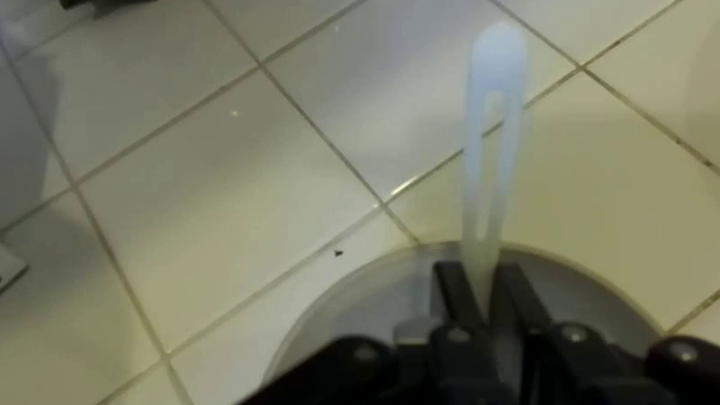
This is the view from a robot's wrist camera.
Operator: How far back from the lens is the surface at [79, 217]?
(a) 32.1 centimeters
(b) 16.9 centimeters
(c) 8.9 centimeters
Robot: a
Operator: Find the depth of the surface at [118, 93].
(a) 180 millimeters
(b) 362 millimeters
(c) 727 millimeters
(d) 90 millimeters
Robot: b
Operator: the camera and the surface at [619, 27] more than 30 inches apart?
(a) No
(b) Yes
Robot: a
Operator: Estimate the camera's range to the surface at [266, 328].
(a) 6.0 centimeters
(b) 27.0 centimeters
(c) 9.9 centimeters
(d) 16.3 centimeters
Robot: b
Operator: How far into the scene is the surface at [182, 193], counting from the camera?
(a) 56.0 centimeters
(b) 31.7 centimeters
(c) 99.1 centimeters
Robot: b
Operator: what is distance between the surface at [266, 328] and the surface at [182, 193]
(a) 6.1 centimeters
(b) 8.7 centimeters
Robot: b
